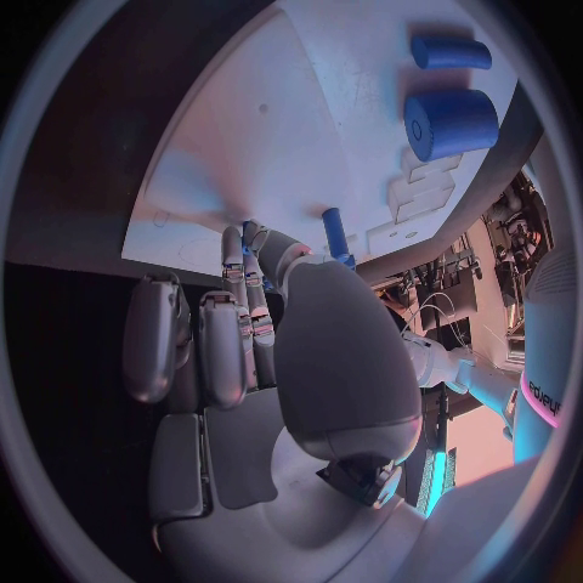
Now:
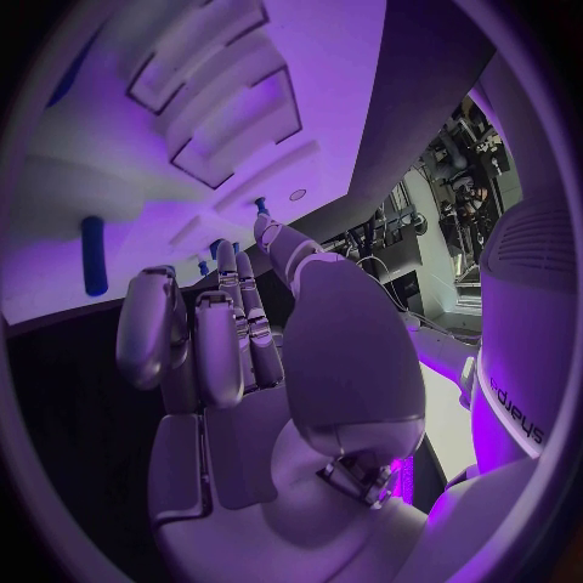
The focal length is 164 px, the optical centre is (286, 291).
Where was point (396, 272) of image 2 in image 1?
[451, 316]
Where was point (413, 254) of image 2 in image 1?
[469, 299]
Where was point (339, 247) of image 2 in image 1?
[396, 283]
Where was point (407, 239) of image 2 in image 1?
[464, 284]
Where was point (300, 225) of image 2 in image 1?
[391, 256]
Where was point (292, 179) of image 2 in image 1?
[415, 224]
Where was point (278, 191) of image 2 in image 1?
[404, 230]
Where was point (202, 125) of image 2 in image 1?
[415, 194]
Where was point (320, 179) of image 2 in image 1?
[425, 226]
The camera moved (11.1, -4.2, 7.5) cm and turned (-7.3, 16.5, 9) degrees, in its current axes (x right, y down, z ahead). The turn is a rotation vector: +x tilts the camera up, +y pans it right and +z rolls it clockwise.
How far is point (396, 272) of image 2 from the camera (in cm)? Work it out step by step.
Same point in image 1: (451, 316)
Lens distortion: too large to triangulate
Estimated depth ≈ 130.2 cm
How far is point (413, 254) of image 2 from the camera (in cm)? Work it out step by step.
Same point in image 1: (469, 299)
Lens distortion: too large to triangulate
Estimated depth ≈ 121.5 cm
